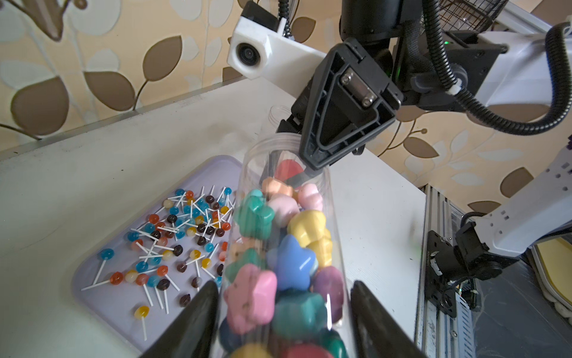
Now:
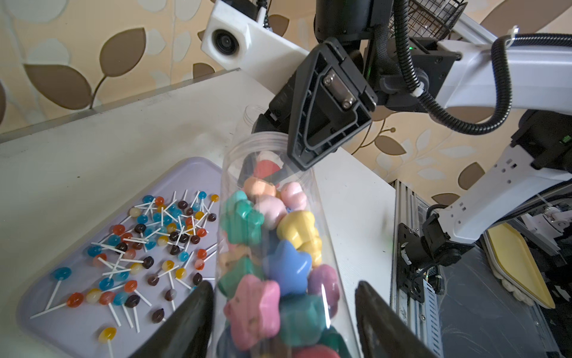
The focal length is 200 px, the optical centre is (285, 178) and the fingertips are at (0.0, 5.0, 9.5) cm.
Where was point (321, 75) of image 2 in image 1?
[337, 74]
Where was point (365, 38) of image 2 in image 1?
[395, 35]
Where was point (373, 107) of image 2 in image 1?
[397, 105]
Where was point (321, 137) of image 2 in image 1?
[338, 137]
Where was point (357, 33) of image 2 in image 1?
[386, 32]
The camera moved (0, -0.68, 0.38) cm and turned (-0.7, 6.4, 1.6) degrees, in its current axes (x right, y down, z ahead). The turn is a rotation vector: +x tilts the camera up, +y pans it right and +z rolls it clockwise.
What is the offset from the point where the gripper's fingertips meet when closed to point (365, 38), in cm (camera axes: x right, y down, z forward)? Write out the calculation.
In image 1: (395, 35)
Lens distortion: small
Without the rotation = (395, 35) rotated by (0.7, -6.4, -1.6) degrees = (364, 36)
Shift in y = 36 - 38 = -2 px, too small to triangulate
Estimated depth ≈ 16.7 cm
Right of the camera ≈ 6.7 cm
Down from the camera ≈ -11.0 cm
From the fingertips = (right, down, depth) - fingertips = (6.7, -11.0, 16.7) - (0.0, 5.0, 9.5) = (6.7, -16.0, 7.2) cm
Would the fingertips close on that exact spot? no
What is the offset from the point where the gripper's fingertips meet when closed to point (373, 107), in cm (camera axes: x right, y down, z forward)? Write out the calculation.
In image 1: (397, 105)
Lens distortion: small
Without the rotation = (397, 105) rotated by (0.7, -6.4, -1.6) degrees = (368, 104)
Shift in x = 368 - 373 = -5 px, too small to triangulate
Estimated depth ≈ 16.2 cm
Right of the camera ≈ 7.1 cm
Down from the camera ≈ -5.4 cm
From the fingertips = (right, down, depth) - fingertips = (7.1, -5.4, 16.2) - (0.0, 5.0, 9.5) = (7.1, -10.4, 6.7) cm
Would the fingertips close on that exact spot? no
